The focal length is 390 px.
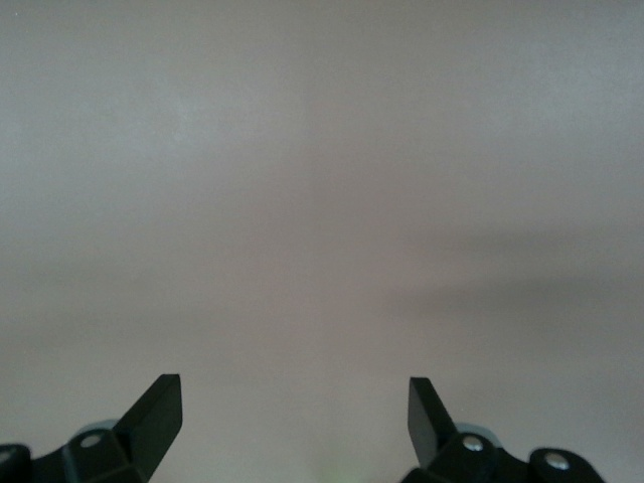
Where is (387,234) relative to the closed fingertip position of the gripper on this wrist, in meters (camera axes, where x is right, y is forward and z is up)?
(0.099, 0.377, 0.071)

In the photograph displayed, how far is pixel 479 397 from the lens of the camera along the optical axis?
58.0 cm

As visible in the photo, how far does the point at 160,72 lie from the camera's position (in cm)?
51.4

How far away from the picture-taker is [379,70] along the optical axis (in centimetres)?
50.1

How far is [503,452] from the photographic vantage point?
10.5 cm

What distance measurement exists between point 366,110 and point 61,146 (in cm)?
42.7

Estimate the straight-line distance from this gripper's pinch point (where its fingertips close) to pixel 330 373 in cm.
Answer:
44.6

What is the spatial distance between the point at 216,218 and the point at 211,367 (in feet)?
0.763

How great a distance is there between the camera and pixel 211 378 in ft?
1.976

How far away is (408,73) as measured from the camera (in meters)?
0.500

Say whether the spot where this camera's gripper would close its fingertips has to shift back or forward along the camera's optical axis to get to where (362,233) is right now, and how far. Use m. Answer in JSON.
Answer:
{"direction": "forward", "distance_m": 0.379}

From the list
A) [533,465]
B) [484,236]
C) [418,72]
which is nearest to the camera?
[533,465]

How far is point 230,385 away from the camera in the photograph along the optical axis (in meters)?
0.603

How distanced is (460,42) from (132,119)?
444 millimetres

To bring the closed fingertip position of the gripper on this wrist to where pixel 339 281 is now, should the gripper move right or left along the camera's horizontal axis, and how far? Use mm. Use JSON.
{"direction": "right", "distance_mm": 32}

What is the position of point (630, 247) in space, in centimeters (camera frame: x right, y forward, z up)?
(41.7, 52.5, -0.5)

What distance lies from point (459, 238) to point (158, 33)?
0.485 metres

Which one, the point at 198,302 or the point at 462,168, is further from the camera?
the point at 198,302

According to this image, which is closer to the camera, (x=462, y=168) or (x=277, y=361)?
(x=462, y=168)

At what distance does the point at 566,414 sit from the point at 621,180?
34.7 centimetres

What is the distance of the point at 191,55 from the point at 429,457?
53.9 centimetres

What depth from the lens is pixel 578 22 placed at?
0.475 m

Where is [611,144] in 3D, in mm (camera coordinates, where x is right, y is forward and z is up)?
(372, 500, 128)

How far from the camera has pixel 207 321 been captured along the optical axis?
0.583 meters

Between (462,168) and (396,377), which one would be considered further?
(396,377)

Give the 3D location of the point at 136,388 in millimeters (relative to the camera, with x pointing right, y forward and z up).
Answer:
(-300, 615, -232)

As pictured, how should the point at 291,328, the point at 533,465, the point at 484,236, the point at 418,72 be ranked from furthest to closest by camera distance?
the point at 291,328 > the point at 484,236 > the point at 418,72 > the point at 533,465
